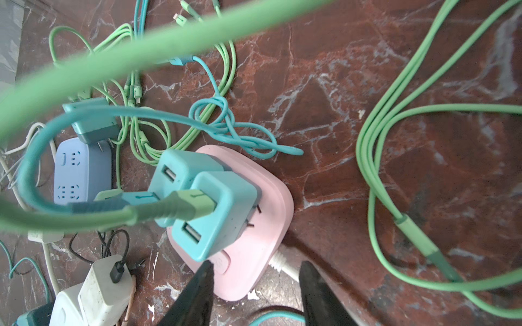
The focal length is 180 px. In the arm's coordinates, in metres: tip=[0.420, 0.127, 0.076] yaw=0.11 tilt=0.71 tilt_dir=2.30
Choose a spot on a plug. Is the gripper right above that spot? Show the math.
Plug: pixel (95, 129)
Spot straight below the gripper: (275, 246)
Gap right in the picture: about -0.228 m
Gap up in the picture: about 0.102 m
Picture right, in the arm's axes = (cos(yaw), sin(yaw)) = (cos(0.11), sin(0.11)) = (0.994, 0.110)
Picture up, in the arm's axes = (-sin(yaw), cos(yaw)) = (-0.110, 0.994)
Move = gap right * picture right + gap up * picture up = -0.228 * (0.994, 0.110) + 0.102 * (-0.110, 0.994) = (-0.238, 0.076) m
New position = tip + move = (0.420, 0.127) + (-0.238, 0.076) = (0.182, 0.203) m
Distance to move = sqrt((-0.238)^2 + 0.076^2) = 0.250 m
Lined up (within 0.02 m)? 0.250 >= 0.02, so no
